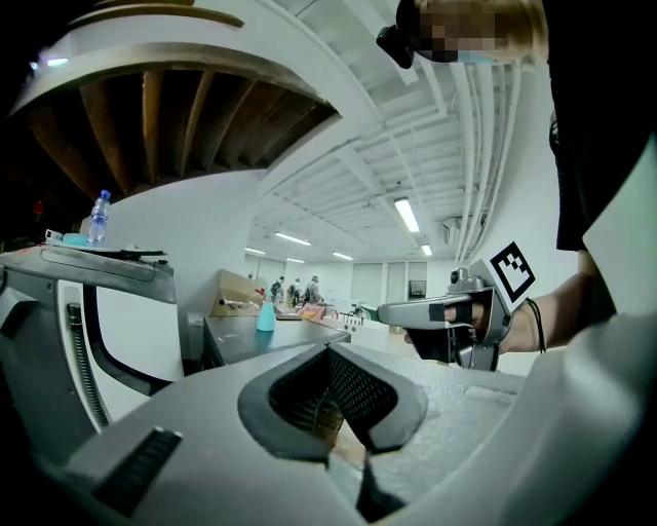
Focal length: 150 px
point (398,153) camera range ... 1243 millimetres.
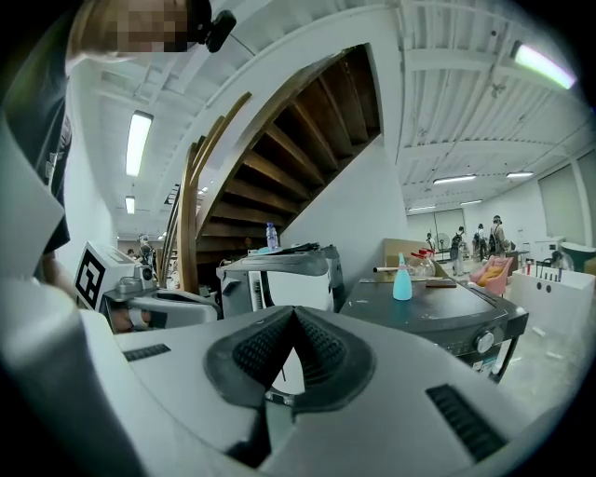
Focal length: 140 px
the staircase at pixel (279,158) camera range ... 1217 millimetres.
